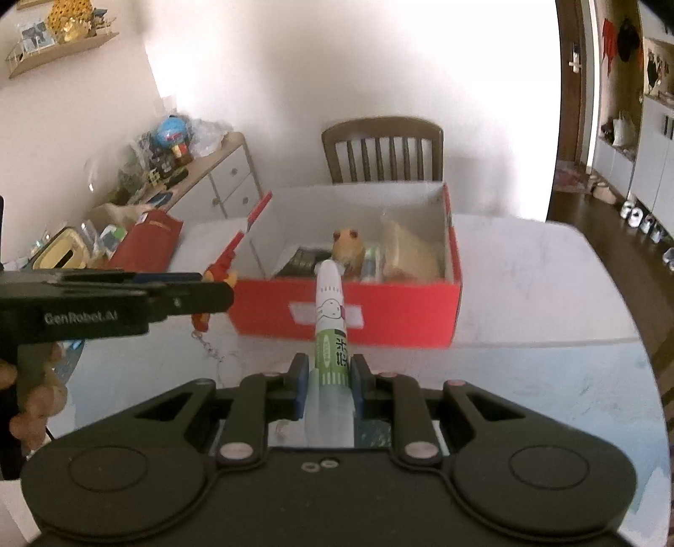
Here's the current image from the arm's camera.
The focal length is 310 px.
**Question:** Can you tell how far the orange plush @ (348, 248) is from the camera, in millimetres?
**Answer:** 406 millimetres

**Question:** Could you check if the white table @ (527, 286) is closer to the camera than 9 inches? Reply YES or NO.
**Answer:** NO

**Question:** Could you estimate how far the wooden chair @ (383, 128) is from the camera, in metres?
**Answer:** 1.020 metres

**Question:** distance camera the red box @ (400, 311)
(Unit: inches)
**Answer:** 11.9 inches

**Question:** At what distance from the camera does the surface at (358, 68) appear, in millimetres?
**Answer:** 901 millimetres

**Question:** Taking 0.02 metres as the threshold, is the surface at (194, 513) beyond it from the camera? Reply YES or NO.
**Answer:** YES

